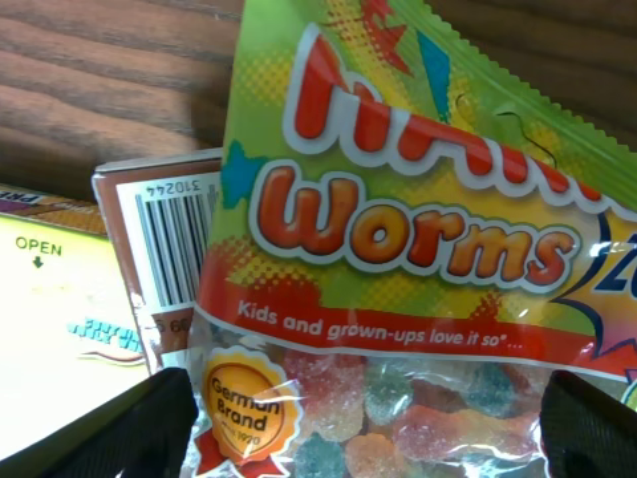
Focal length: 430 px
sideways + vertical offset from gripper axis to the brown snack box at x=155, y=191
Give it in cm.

Left 4.4 cm; up 4.1 cm

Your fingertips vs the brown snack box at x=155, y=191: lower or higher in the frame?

Lower

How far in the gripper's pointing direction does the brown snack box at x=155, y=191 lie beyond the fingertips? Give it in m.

0.016 m

